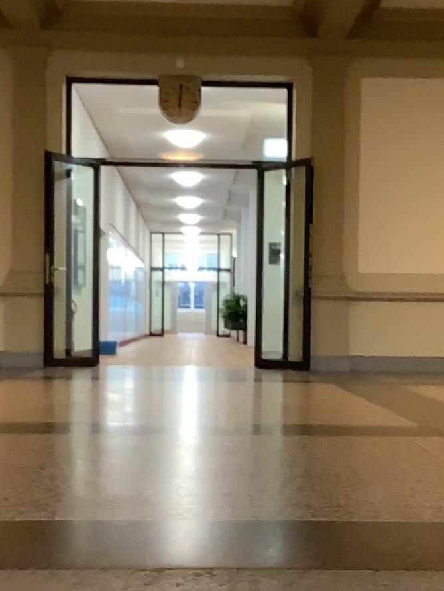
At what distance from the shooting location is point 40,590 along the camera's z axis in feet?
6.76

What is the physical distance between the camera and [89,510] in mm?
2858

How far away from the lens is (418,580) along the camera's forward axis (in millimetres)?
2151

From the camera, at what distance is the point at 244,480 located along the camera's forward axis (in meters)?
3.31
